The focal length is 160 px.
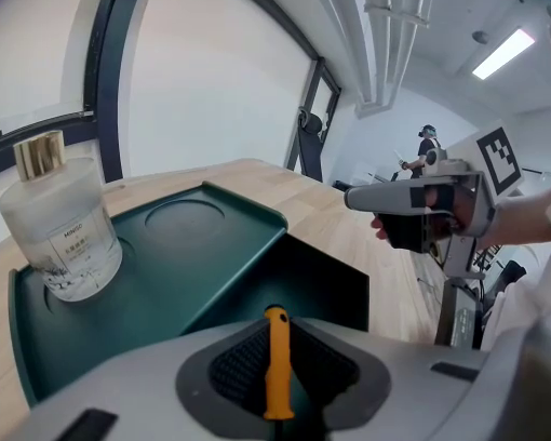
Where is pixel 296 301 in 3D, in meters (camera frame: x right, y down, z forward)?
(0.025, 0.093, 0.173)

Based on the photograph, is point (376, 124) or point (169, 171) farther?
point (376, 124)

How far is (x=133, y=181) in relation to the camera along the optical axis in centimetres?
34.2

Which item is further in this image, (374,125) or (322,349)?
(374,125)

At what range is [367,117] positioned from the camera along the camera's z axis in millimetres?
2480

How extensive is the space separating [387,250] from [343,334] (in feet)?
1.121

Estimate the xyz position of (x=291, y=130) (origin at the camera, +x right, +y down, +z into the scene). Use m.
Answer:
(0.153, -0.904, 1.545)

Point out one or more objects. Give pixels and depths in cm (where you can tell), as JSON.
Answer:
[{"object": "dark green box", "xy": [173, 262], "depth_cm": 10.5}, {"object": "clear glass bottle", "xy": [61, 229]}, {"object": "orange handle", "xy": [276, 381]}, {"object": "open drawer", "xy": [324, 283]}]

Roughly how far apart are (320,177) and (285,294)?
1216mm

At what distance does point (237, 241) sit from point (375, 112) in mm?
3473

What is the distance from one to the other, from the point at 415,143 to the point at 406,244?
336.9 centimetres

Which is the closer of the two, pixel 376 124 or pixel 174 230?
pixel 174 230

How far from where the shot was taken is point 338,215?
428 millimetres

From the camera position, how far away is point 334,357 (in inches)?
2.32

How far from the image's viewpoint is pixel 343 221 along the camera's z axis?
0.405 metres

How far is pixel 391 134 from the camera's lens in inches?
93.98

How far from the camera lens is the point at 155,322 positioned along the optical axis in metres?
0.068

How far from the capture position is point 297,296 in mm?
178
